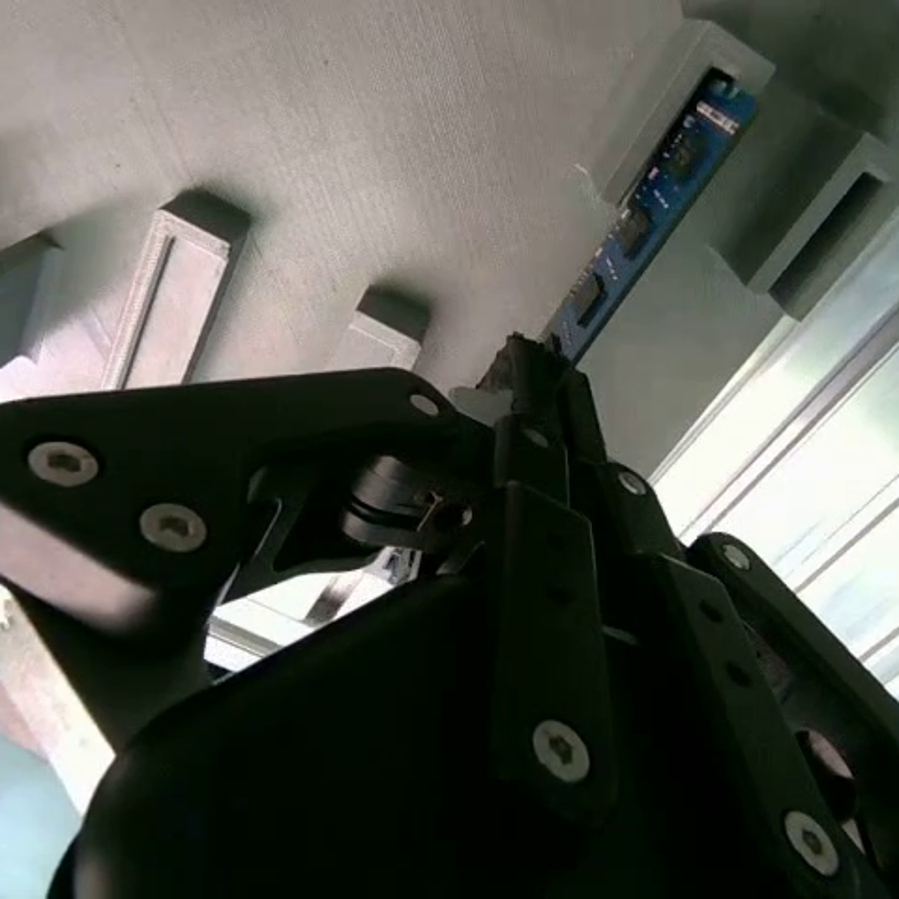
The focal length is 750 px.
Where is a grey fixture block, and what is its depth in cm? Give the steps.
Location: (197, 233)
Edge pixels: (133, 284), (214, 311)
Apparent size = √((214 - 133)² + (311 - 284)²) = 85 px
True size ≈ 1.8 cm
Depth = focal length × true size / apparent size = 750 × 1.8 / 85 = 15.9 cm
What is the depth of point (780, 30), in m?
0.15
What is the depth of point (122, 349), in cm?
17.5
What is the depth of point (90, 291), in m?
0.18
